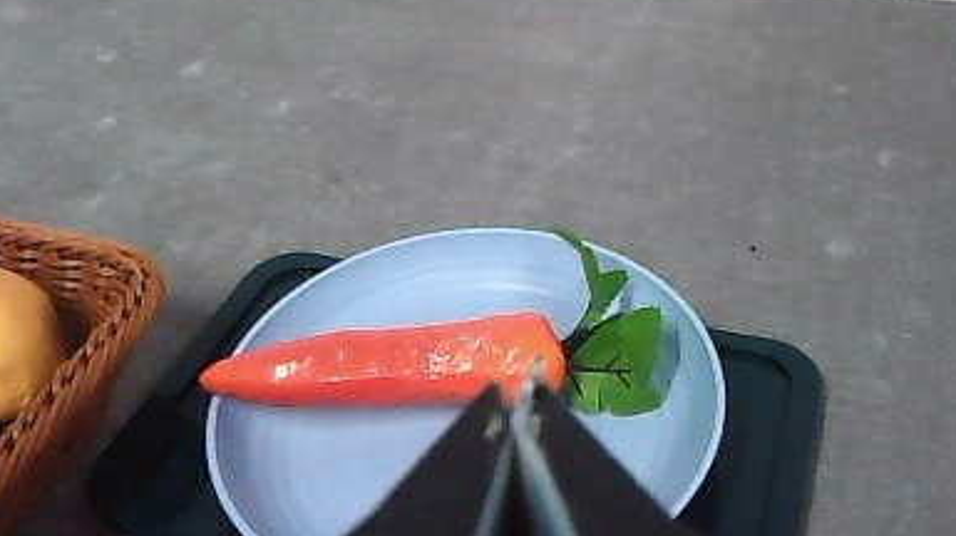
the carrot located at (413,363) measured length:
14 cm.
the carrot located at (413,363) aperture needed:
3 cm.
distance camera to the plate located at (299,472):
43 cm.
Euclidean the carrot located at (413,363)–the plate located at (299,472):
6 cm.
